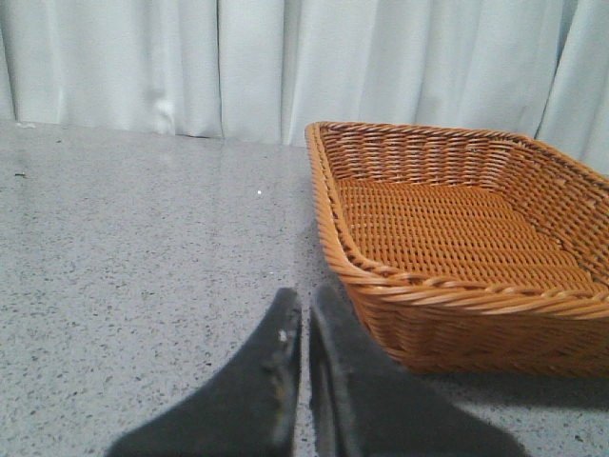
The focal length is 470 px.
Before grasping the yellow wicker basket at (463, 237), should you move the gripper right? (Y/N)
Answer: Y
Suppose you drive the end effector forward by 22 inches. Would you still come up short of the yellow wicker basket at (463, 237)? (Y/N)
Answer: N
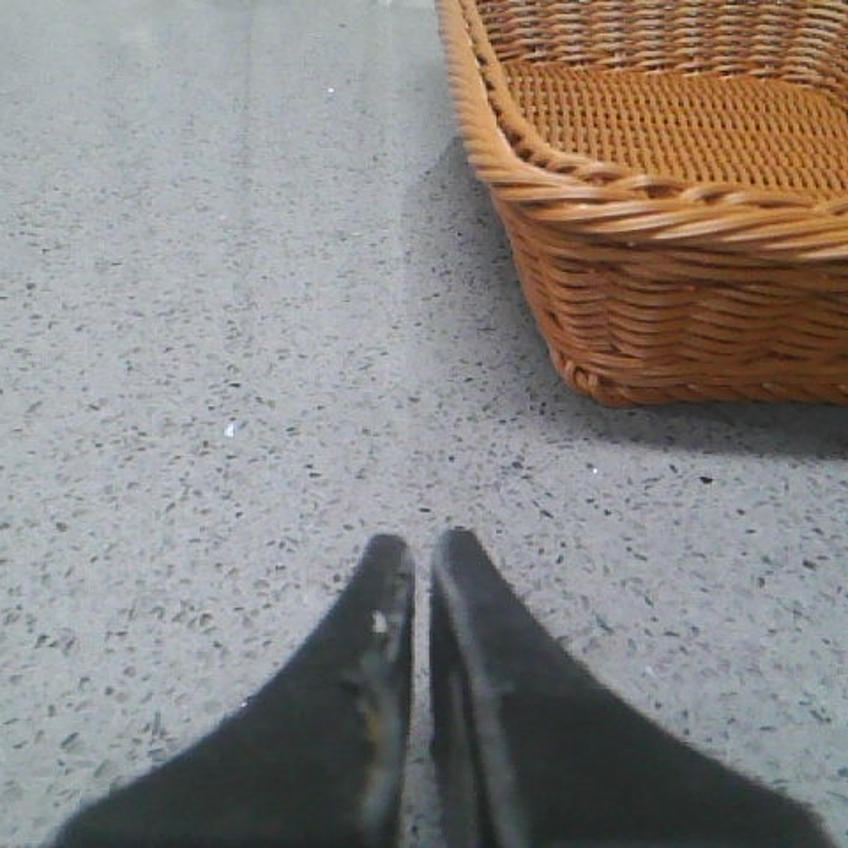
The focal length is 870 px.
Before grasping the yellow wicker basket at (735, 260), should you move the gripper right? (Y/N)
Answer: Y
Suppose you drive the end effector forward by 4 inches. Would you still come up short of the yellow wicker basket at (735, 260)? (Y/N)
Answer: N
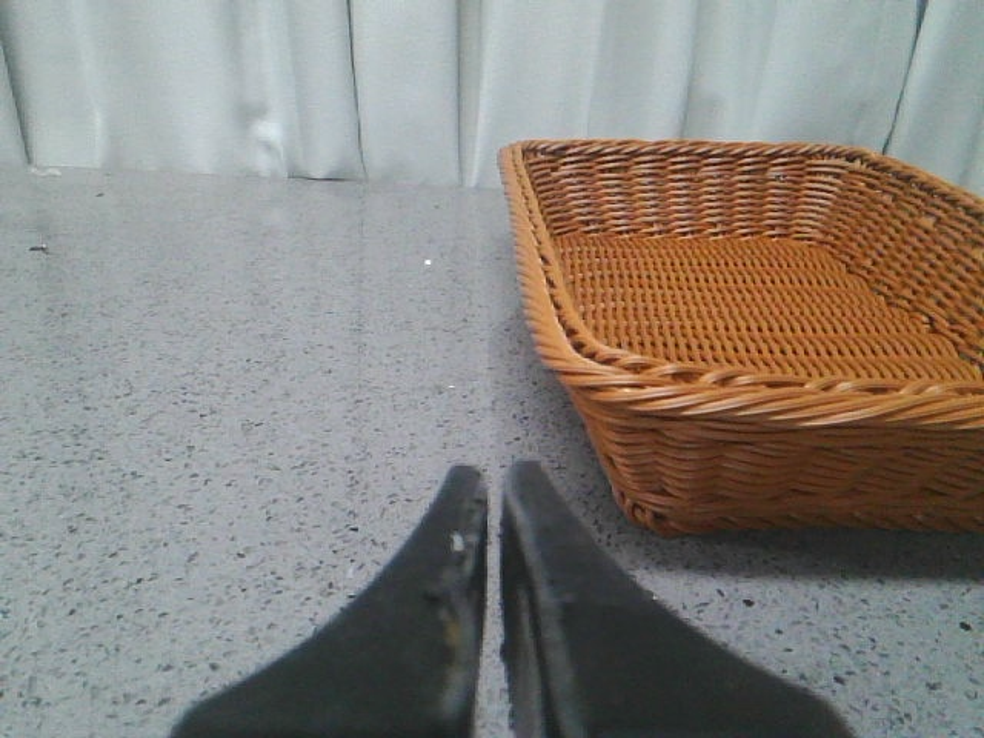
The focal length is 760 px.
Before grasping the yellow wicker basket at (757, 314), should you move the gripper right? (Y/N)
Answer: Y
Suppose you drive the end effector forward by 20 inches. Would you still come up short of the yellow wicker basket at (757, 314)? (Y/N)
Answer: N
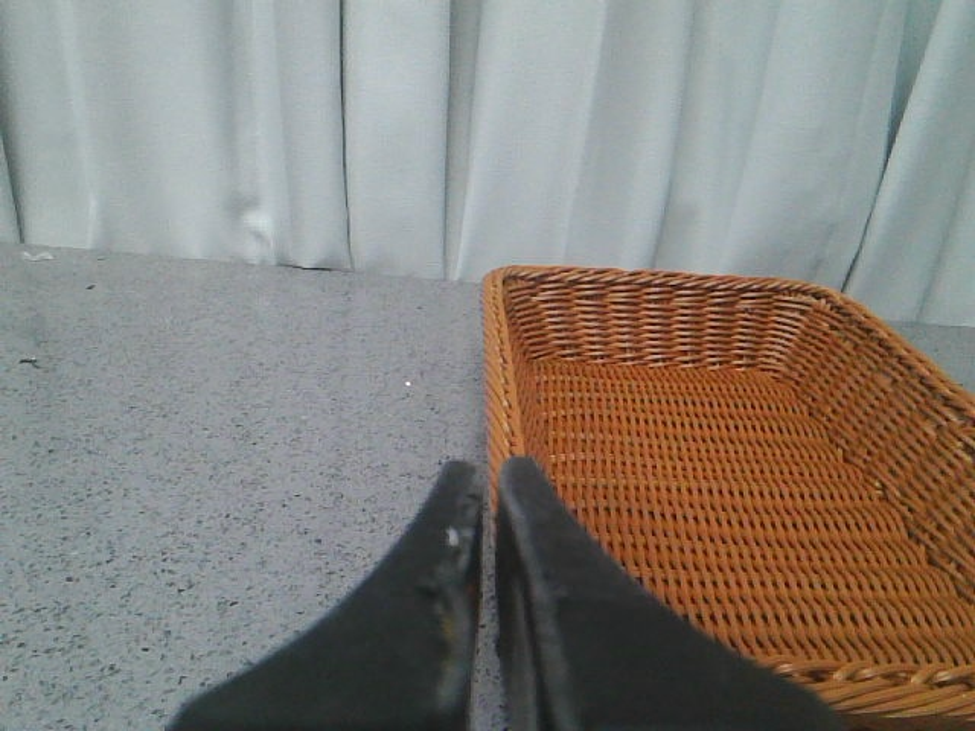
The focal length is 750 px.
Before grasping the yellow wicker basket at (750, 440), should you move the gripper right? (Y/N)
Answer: Y
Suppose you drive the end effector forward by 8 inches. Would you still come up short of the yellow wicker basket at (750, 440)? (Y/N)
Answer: Y
